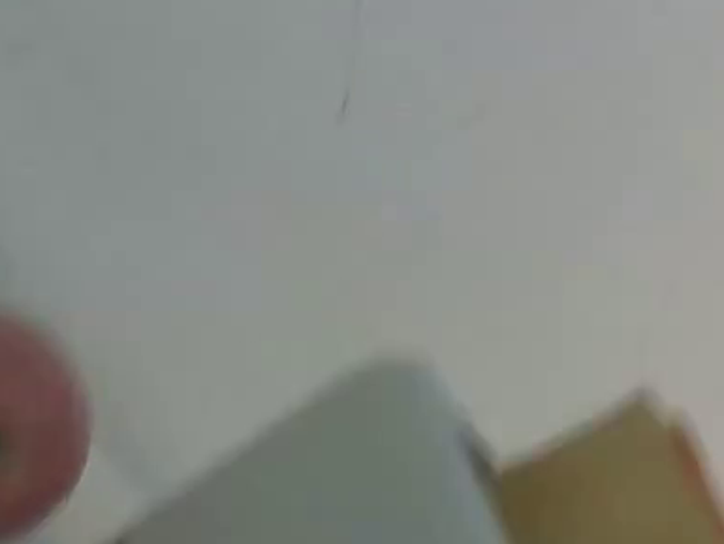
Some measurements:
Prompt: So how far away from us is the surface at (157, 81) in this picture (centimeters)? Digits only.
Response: 74.3

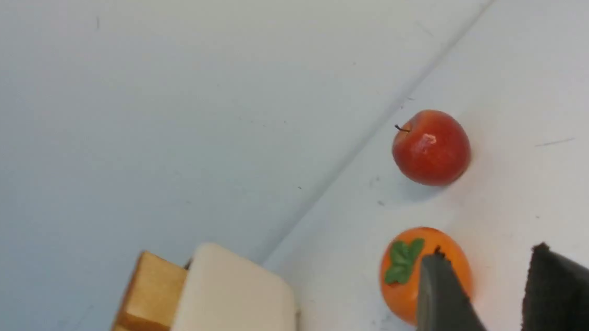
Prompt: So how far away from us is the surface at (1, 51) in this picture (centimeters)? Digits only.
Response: 71.3

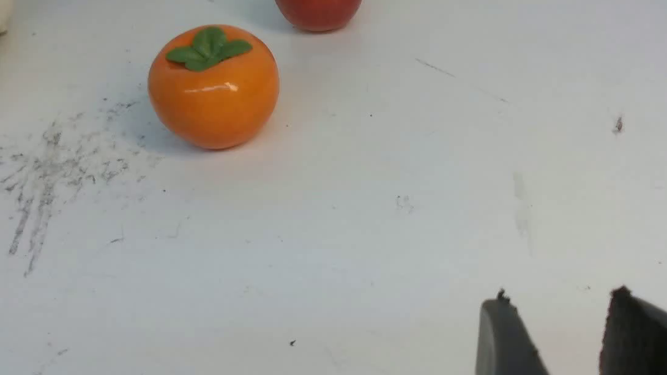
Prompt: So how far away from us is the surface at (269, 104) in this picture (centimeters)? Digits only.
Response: 35.6

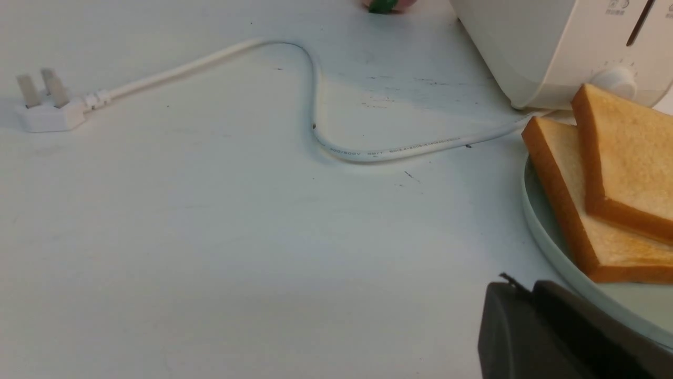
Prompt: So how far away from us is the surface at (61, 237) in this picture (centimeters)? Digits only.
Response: 25.0

